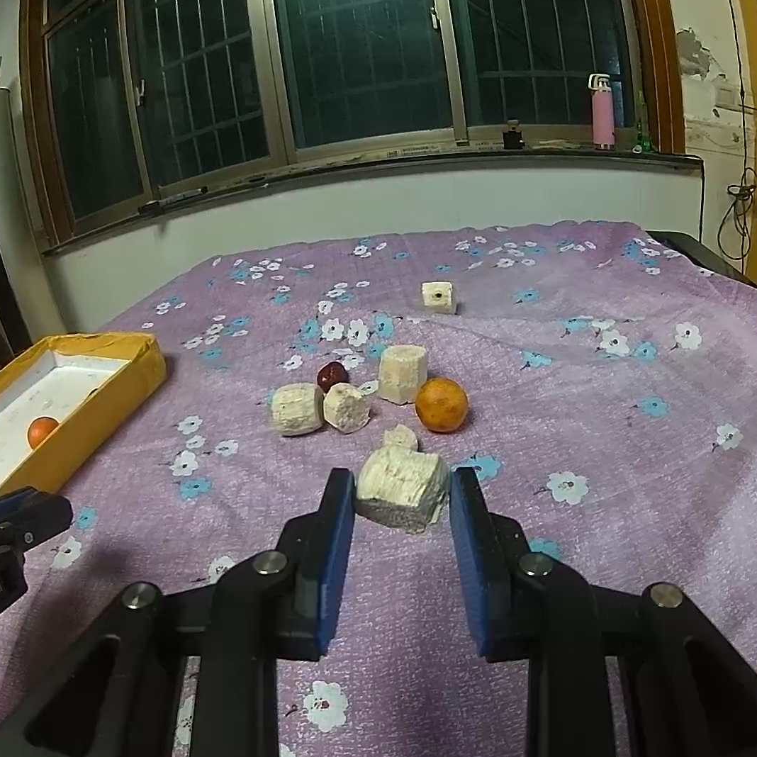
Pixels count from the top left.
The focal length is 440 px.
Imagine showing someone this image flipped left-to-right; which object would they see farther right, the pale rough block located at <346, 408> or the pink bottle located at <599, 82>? the pale rough block
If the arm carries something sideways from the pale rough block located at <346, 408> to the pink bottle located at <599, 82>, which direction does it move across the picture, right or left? right
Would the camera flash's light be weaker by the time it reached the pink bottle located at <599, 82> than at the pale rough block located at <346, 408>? yes
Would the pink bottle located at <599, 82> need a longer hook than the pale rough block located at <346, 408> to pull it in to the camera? yes
